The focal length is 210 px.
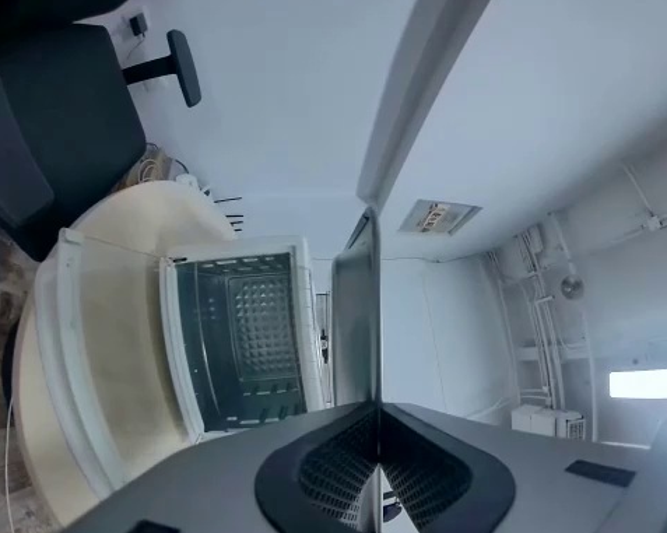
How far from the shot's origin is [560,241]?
3.971 feet

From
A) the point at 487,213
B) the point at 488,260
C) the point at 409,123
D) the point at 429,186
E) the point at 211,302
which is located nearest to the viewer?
the point at 211,302

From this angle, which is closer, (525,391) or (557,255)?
(557,255)

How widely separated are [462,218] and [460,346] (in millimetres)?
1302

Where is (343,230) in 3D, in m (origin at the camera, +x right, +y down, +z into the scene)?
(0.077, -0.304, 1.769)

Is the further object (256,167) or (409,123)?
(256,167)

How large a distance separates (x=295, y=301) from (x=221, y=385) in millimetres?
294

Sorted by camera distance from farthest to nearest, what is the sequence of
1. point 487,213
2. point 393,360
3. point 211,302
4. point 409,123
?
point 393,360 → point 487,213 → point 409,123 → point 211,302

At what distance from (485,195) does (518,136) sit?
518 millimetres

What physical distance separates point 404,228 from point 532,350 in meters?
1.921

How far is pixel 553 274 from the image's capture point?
1.336m

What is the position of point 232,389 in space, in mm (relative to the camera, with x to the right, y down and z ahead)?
(-260, 291, 459)

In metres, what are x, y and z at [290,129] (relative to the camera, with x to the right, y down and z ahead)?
(-0.238, -0.691, 1.008)

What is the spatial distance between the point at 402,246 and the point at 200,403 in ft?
6.110

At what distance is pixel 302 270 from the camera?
0.367 metres

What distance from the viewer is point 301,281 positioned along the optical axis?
36.4cm

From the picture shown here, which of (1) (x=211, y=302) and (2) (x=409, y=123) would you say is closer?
(1) (x=211, y=302)

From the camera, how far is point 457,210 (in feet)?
4.757

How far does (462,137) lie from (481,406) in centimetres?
242.5

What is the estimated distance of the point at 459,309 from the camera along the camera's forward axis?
6.442ft

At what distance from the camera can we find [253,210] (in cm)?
153.2

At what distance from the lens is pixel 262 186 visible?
1362 millimetres

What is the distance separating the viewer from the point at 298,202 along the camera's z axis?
4.893 ft
